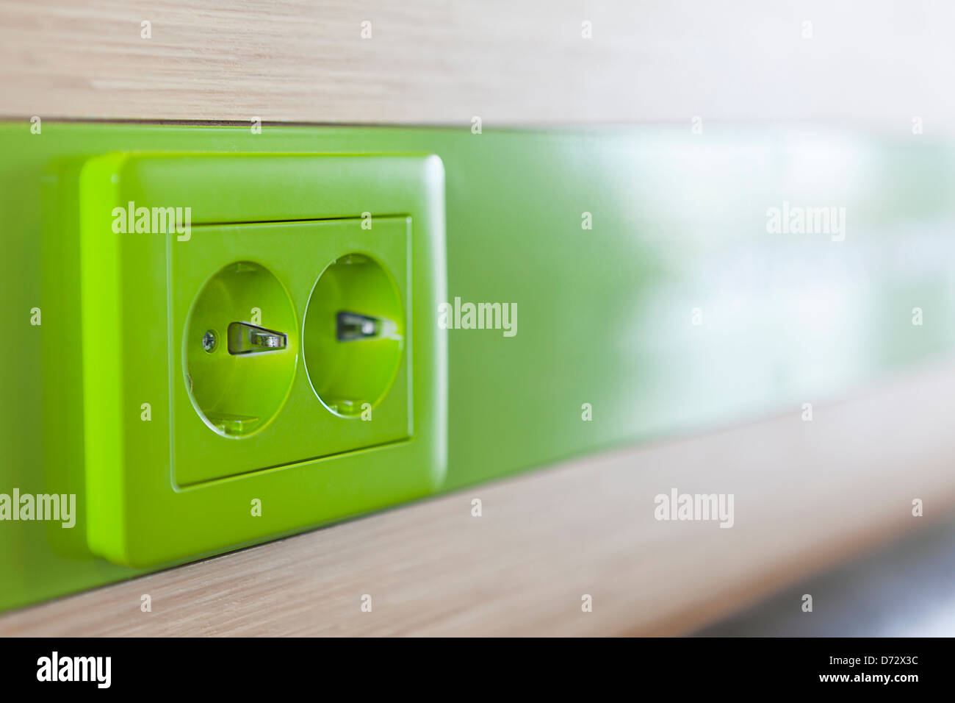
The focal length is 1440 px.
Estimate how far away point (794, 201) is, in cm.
47.2
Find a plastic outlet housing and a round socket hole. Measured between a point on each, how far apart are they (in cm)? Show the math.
Plastic outlet housing: pixel (260, 404), depth: about 32.9 cm
Round socket hole: pixel (239, 349), depth: about 32.6 cm
Difference across the image: about 1.3 cm
Depth difference = 32.9 - 32.6 = 0.3 cm
Total distance = sqrt(difference across the image^2 + depth difference^2) = sqrt(1.3^2 + 0.3^2) = 1.3 cm
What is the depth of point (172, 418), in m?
0.303
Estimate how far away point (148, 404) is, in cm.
29.9
